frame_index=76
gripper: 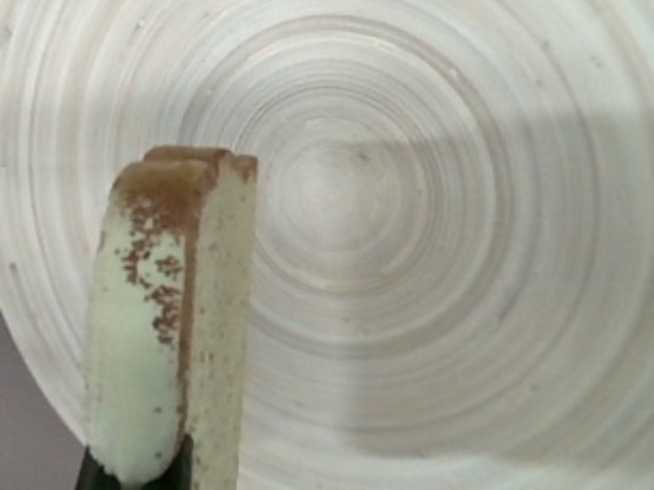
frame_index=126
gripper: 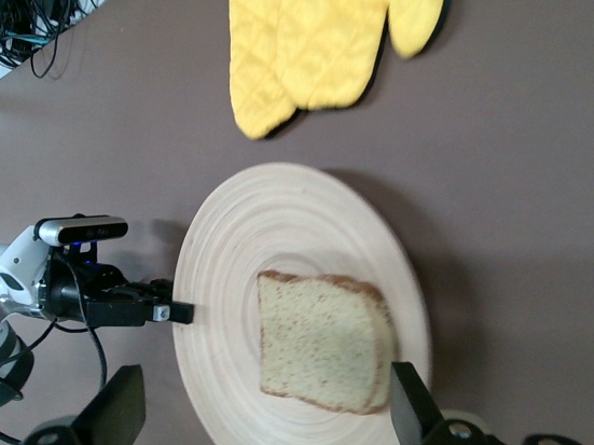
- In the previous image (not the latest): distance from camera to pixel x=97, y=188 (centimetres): 33.4
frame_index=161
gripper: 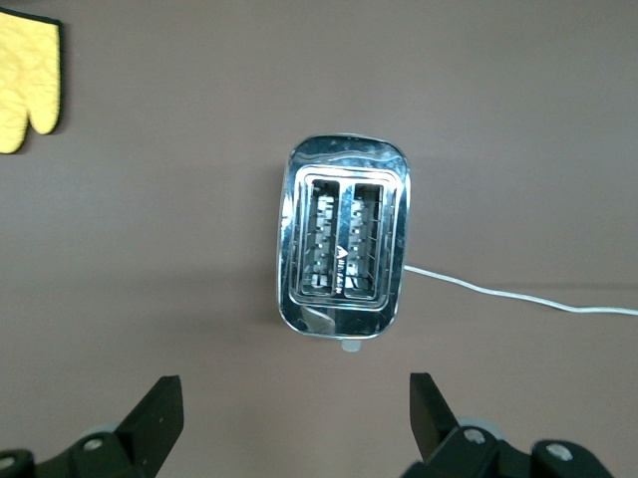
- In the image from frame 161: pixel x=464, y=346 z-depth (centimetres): 65.6
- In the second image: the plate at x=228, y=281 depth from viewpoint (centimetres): 44.3
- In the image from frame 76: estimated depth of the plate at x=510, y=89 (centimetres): 27.8
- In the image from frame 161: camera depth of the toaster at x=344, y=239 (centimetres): 46.7
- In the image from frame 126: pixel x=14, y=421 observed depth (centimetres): 95.3
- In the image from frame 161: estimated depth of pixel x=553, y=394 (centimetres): 66.1
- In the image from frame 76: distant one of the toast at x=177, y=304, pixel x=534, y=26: pixel x=534, y=26
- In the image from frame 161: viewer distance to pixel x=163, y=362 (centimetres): 66.3
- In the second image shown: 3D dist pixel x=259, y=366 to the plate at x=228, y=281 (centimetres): 9.3
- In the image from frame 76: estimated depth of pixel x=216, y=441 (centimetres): 18.2
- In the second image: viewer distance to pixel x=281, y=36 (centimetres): 39.0
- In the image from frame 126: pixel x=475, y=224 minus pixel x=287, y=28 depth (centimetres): -8.3
